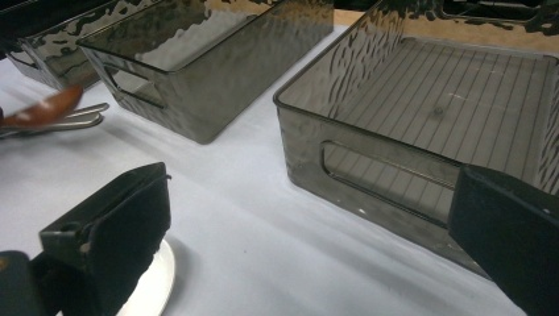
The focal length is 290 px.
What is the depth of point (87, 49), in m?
0.266
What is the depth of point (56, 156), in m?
0.282
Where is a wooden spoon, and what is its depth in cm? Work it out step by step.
Position in the image: (52, 108)
Endpoints: (38, 101), (48, 123)
Span in the image = √((48 − 38)² + (123 − 101)²) = 24 px
Physical span ≈ 1.8 cm
Depth = focal length × physical span / span in the image = 290 × 1.8 / 24 = 21.8 cm
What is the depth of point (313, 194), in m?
0.212
